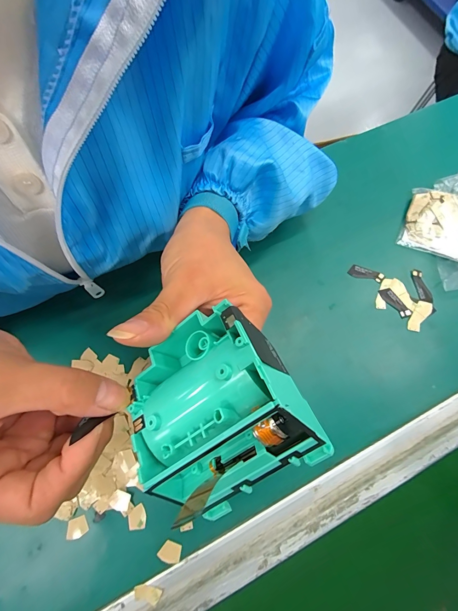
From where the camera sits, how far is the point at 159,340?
150 mm

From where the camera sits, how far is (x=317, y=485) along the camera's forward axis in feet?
0.854

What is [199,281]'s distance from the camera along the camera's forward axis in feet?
0.561

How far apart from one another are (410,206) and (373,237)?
0.187 feet

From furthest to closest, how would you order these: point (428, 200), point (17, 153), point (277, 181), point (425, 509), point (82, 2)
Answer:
point (428, 200) > point (425, 509) > point (277, 181) > point (17, 153) > point (82, 2)

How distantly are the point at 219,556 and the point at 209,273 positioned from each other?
9.00 inches

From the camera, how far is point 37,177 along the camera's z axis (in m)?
0.167

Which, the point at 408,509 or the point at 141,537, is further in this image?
the point at 408,509

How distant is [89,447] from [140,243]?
0.135 metres

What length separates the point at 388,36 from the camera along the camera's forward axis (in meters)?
1.544

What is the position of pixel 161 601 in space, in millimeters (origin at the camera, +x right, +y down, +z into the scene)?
(-52, 227, 231)

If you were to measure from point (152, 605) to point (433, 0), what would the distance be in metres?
2.143

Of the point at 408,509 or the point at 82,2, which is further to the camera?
the point at 408,509

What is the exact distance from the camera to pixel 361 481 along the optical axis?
262mm

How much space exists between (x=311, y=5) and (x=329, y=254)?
19.9cm

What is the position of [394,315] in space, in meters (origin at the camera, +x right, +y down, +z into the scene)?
(0.169, 0.011, 0.308)

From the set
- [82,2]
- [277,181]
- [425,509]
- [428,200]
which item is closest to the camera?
[82,2]

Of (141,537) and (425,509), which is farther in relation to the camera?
(425,509)

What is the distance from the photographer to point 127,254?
21.9cm

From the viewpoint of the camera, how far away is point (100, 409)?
14.2 centimetres

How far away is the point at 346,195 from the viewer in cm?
34.8

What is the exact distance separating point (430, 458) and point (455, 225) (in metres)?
0.238

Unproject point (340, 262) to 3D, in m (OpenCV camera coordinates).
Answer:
(0.120, -0.046, 0.322)
